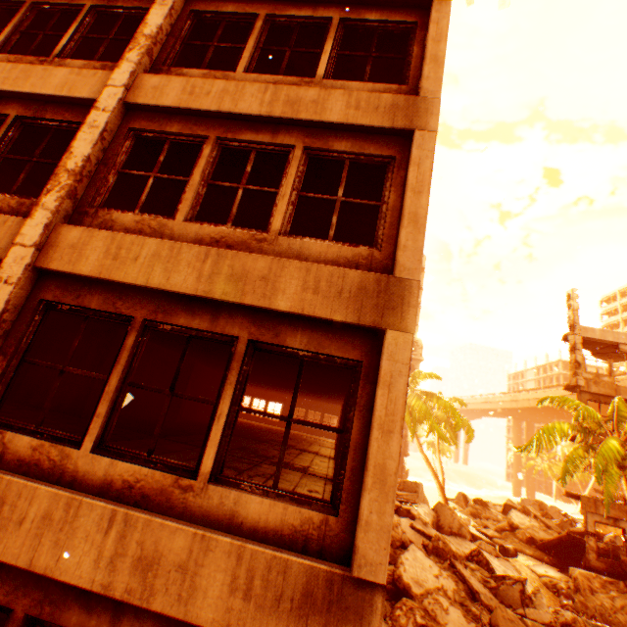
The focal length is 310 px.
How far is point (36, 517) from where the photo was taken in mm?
3135

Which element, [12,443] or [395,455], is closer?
[395,455]

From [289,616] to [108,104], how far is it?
7.06 meters

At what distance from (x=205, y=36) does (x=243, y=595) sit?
979 cm

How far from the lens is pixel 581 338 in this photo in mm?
18734

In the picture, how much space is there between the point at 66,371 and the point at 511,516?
27192 millimetres

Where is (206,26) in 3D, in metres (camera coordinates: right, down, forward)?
(-2.32, -6.20, 6.78)

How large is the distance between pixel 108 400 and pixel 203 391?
44.0 feet

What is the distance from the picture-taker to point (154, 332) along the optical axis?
30.1 feet

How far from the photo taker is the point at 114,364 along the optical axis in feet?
12.5

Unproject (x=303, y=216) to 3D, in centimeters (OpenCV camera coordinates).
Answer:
(-24, -229, 738)

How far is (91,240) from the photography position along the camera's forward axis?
13.8 feet

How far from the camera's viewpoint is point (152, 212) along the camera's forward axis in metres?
8.66

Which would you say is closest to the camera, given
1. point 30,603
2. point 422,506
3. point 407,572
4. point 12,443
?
point 30,603

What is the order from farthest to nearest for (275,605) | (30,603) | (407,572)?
(407,572) → (30,603) → (275,605)

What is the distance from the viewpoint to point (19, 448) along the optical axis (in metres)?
3.50

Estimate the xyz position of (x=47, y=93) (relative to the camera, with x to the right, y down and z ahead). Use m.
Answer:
(-4.47, -3.70, 5.27)

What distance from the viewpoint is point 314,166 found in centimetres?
584

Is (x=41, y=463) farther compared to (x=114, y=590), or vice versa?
(x=41, y=463)

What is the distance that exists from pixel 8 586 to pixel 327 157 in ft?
20.2

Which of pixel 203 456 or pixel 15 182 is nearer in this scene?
pixel 203 456

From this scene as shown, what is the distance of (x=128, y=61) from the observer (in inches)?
208

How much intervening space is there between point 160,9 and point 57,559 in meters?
8.37
